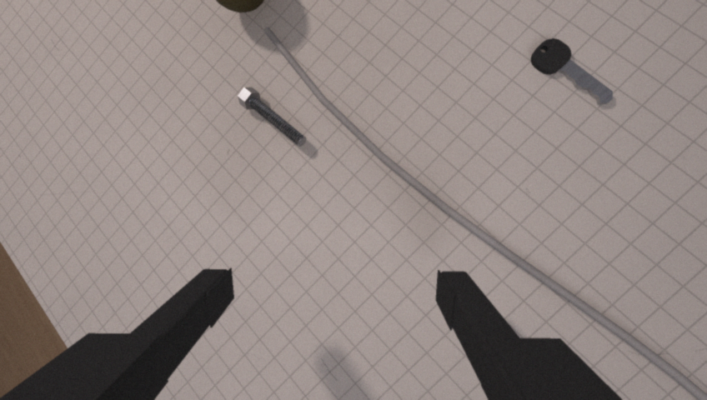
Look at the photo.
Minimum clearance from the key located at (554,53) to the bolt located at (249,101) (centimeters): 14 centimeters
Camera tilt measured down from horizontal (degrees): 78°
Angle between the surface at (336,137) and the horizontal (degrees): 0°
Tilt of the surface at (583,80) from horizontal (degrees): 0°
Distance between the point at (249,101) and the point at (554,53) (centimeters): 19 centimeters
